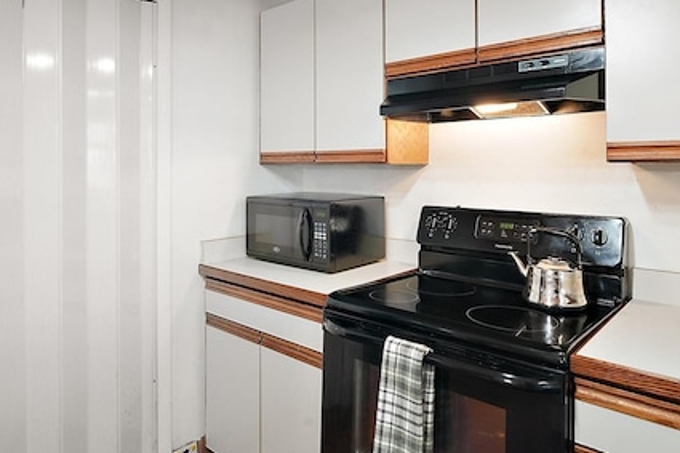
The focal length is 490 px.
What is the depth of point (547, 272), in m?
1.526
